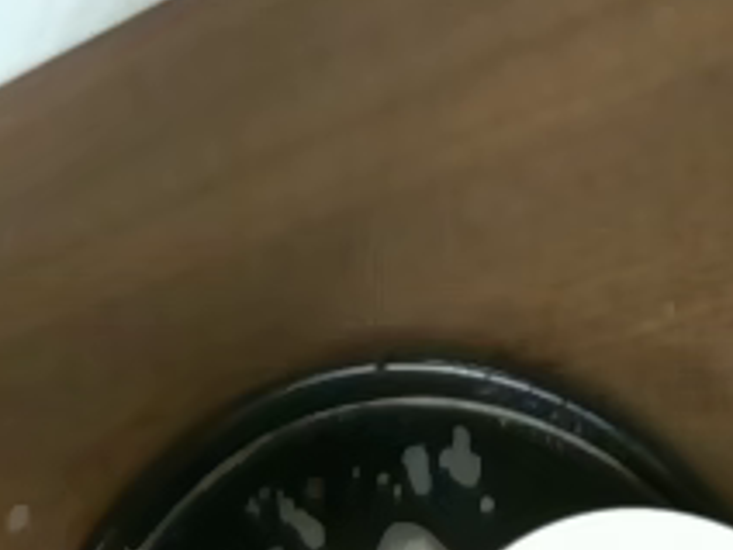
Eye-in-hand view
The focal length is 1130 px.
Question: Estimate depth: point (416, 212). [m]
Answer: I'd estimate 0.482 m.

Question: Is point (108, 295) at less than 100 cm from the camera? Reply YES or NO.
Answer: YES

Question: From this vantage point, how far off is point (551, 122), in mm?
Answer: The depth is 460 mm.

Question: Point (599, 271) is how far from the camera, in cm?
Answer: 43.0 cm or so.

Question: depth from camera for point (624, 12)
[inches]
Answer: It's 18.0 in away.

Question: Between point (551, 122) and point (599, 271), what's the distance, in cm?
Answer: About 6.8 cm apart.

